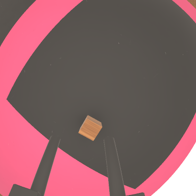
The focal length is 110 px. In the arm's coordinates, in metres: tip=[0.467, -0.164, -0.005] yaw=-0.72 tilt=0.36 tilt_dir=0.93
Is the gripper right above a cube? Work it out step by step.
Cube: pixel (90, 128)
Where the gripper would land: (83, 130)
Gap right in the picture ~ 0.009 m
Gap up in the picture ~ 0.004 m
Picture right, in the arm's axes = (cos(yaw), sin(yaw)) = (cos(-0.72), sin(-0.72)) = (0.752, -0.659)
Picture up, in the arm's axes = (-sin(yaw), cos(yaw)) = (0.659, 0.752)
Move = gap right * picture right + gap up * picture up = 0.009 * (0.752, -0.659) + 0.004 * (0.659, 0.752) = (0.009, -0.003) m
Target = tip + move = (0.467, -0.164) + (0.009, -0.003) = (0.476, -0.167) m
Distance to move = sqrt(0.009**2 + (-0.003)**2) = 0.009 m
Lined up (within 0.02 m)? 0.009 < 0.02, so yes
